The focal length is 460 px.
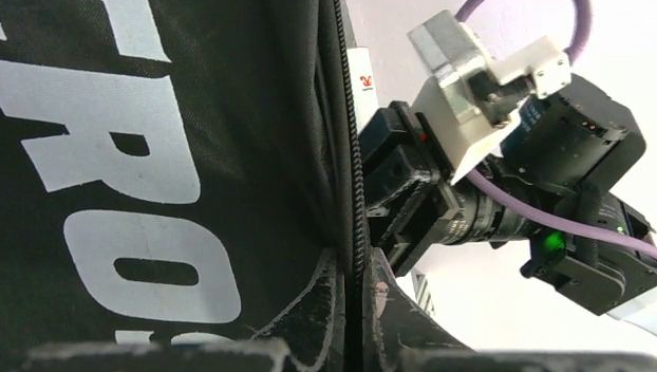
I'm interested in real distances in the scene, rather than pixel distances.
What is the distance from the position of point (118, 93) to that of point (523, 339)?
2.803 feet

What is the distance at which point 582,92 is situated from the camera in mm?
250

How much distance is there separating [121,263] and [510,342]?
0.824 meters

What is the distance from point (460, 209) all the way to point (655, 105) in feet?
1.739

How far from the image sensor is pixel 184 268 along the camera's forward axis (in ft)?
0.603

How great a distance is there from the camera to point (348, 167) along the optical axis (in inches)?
4.62

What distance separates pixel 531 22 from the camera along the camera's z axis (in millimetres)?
614

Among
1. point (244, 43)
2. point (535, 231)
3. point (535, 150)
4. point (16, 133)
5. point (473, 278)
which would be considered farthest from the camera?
point (473, 278)

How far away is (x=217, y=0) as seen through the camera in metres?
0.146

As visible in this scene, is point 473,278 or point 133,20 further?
point 473,278

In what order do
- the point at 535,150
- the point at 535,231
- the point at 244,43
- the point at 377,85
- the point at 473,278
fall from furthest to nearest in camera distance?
the point at 473,278 → the point at 377,85 → the point at 535,231 → the point at 535,150 → the point at 244,43

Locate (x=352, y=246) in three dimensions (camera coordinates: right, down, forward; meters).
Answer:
(0.006, 0.016, 0.118)

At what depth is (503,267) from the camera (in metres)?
0.780

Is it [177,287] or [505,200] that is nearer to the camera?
[177,287]

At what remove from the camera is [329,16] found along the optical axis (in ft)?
0.388

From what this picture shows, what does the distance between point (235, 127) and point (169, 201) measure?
41 millimetres

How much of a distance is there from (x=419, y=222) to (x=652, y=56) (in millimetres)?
538

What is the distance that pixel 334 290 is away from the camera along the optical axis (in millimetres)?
102

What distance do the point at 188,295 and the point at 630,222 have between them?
29.7cm

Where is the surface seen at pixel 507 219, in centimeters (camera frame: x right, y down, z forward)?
(11.3, 2.1, 28.0)

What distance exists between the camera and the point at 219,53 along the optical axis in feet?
0.503

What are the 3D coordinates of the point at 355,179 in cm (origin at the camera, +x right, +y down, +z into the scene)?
(0.7, -0.2, 11.6)

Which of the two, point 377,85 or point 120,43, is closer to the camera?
point 120,43
